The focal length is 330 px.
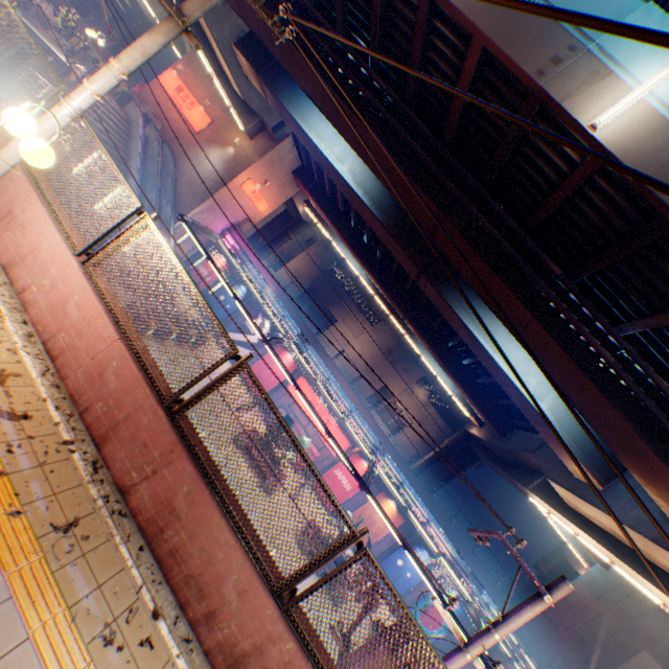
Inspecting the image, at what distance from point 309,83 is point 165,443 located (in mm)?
13407

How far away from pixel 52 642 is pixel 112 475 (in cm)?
170

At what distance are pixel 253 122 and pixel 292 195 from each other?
7772mm

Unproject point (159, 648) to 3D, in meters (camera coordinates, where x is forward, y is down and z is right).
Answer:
(3.44, 3.23, -1.80)

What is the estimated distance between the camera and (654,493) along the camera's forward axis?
9.69 m

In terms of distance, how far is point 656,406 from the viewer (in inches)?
336

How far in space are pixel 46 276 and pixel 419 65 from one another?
33.1 ft

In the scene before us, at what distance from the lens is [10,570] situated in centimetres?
283

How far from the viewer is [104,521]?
3793mm

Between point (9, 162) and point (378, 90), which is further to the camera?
point (378, 90)

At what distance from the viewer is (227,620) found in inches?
149

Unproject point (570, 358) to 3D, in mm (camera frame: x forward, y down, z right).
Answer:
(8953, 630, 6309)

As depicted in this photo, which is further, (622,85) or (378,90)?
(378,90)

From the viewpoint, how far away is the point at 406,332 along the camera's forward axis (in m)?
31.4

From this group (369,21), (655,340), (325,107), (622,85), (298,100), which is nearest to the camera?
(622,85)

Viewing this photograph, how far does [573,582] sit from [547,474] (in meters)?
13.5

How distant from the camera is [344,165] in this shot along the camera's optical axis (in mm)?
16500

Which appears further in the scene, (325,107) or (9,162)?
(325,107)

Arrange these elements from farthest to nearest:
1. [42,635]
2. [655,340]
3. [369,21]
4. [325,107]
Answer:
[325,107] → [369,21] → [655,340] → [42,635]

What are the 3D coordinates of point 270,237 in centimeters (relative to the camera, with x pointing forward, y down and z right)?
(3944, -1140, -758)

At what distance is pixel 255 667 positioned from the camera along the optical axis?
3.68 meters

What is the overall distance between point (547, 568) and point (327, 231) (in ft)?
126

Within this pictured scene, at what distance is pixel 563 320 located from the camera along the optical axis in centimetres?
909
